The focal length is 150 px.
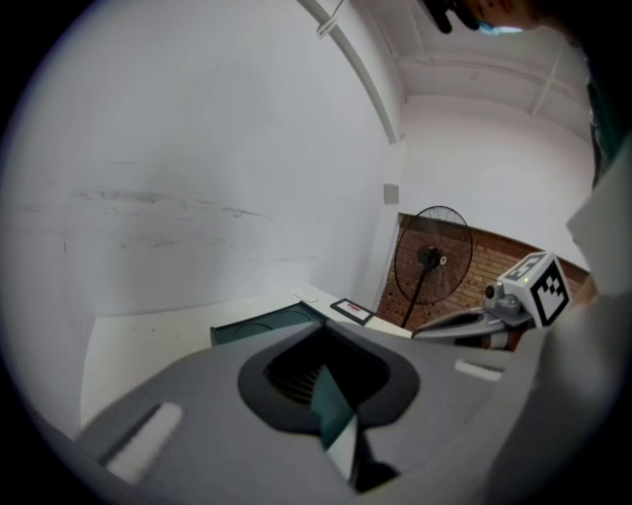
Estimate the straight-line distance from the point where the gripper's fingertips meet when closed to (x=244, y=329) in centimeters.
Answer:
23.1

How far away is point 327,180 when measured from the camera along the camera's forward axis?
66.8 centimetres

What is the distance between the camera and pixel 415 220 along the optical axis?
144.8cm

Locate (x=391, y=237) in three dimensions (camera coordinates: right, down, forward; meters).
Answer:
(0.763, -0.150, 1.440)

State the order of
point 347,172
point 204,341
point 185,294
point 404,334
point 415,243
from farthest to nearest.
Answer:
1. point 415,243
2. point 347,172
3. point 404,334
4. point 185,294
5. point 204,341

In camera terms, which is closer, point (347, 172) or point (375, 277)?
point (347, 172)

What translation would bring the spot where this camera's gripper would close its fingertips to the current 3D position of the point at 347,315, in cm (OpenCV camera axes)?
(9.9, 17.8, 40.2)

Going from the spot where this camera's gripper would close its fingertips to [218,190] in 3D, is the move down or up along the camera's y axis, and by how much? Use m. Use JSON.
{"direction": "up", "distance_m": 0.216}

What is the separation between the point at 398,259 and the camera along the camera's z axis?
5.122 feet

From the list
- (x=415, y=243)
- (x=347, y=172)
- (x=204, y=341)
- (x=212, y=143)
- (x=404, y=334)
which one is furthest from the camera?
(x=415, y=243)

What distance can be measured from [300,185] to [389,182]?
3.762 feet

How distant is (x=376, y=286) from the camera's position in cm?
149.4

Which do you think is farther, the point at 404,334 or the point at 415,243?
the point at 415,243

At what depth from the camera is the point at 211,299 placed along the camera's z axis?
38.3 cm

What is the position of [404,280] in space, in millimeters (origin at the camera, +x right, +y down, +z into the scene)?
(974, 326, 1519)

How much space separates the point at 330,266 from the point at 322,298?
0.935 ft

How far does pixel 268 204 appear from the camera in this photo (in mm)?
467

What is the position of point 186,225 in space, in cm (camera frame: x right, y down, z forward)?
(-32.5, -6.5, 29.5)

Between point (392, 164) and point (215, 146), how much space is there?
60.92 inches

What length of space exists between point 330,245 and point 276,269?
36.5 centimetres

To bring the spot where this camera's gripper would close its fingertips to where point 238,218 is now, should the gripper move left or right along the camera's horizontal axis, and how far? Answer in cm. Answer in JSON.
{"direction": "left", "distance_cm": 24.0}

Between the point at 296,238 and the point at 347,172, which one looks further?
the point at 347,172

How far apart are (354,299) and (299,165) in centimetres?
123.8

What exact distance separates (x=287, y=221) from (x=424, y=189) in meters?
1.478

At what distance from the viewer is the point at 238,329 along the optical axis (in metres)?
0.247

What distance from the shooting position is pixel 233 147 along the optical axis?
32.8cm

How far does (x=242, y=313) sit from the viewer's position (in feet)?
1.308
